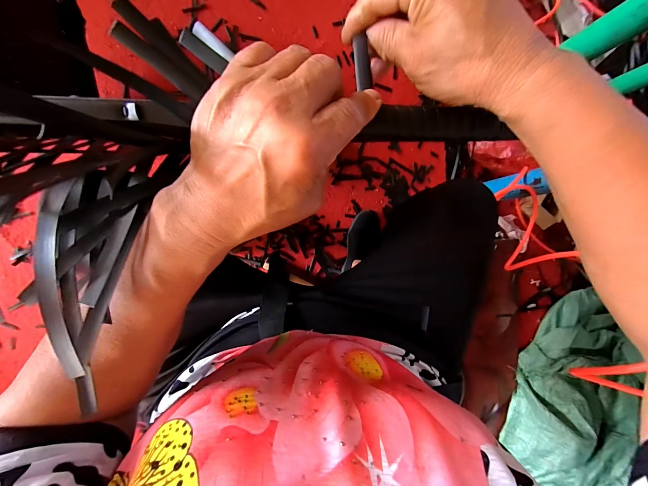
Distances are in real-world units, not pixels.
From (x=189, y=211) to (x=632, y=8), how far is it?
0.759m

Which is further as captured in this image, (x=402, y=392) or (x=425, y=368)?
(x=425, y=368)

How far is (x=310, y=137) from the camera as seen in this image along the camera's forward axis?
126 mm

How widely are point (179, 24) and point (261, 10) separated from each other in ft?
0.685

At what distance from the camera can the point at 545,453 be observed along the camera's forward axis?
0.809 m

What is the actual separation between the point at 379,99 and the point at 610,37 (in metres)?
0.651

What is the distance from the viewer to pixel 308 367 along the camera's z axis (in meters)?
0.225

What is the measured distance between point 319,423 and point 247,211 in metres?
0.138

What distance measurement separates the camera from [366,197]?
800 mm

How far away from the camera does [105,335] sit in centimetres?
16.7

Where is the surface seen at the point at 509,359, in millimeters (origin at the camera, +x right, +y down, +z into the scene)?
(589, 369, 895)

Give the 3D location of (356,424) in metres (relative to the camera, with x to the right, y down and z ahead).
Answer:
(0.020, 0.115, 0.179)

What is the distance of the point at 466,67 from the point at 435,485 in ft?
0.728

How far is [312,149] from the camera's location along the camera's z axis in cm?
12.9

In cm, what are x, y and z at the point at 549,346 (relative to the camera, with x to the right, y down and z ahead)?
(67.8, 30.9, 84.8)

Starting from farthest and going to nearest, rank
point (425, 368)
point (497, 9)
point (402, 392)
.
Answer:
point (425, 368) → point (402, 392) → point (497, 9)

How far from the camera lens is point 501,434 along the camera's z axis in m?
0.904

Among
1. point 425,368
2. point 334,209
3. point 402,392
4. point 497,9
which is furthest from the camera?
point 334,209

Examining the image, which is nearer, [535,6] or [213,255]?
[213,255]

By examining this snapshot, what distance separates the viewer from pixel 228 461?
0.152 meters

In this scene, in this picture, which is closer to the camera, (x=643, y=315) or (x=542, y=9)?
(x=643, y=315)

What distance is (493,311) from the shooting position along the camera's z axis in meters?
0.876

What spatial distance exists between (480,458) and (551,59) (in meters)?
0.223
